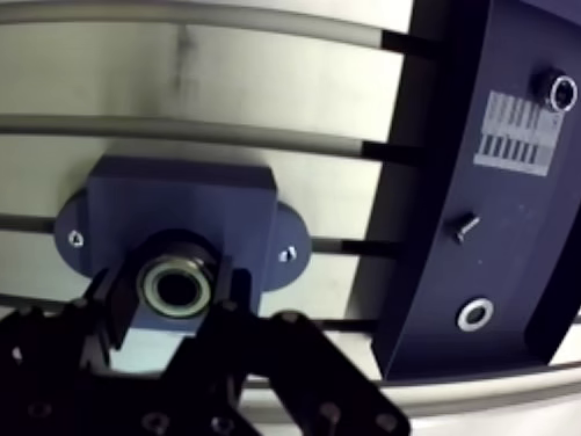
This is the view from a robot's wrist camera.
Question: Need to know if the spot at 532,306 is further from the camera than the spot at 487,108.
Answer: yes

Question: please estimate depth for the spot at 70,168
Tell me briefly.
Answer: The scene depth at the spot at 70,168 is 7.1 in.

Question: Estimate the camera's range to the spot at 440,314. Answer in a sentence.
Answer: Measured from the camera, the spot at 440,314 is 9.4 in away.

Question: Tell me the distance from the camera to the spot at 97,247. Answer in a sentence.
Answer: Judging by eye, the spot at 97,247 is 6.7 in from the camera.

